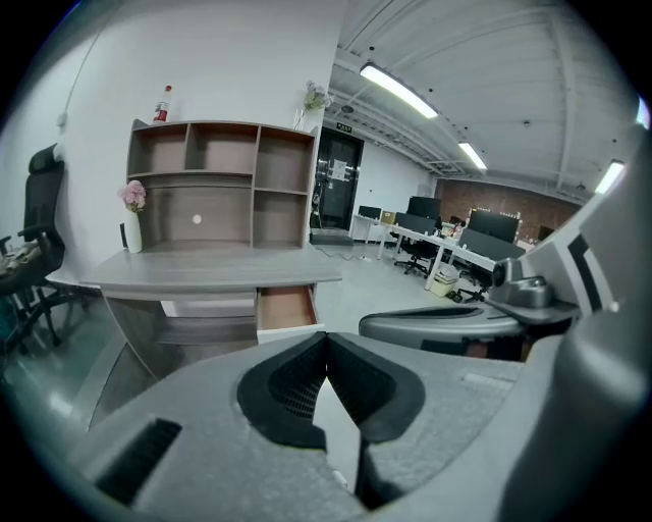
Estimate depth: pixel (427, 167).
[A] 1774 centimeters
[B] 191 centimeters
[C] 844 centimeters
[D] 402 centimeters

D

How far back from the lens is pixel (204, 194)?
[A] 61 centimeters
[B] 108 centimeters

A

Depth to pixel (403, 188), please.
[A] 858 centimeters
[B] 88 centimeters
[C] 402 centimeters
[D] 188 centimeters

C

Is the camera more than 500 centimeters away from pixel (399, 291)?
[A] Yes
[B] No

B

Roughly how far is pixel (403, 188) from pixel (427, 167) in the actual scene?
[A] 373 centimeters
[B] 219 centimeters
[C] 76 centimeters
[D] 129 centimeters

D

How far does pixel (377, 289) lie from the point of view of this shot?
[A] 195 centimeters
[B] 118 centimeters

A

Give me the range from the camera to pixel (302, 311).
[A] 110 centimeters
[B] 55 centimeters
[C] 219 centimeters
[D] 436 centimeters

B

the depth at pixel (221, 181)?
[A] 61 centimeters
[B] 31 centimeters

A

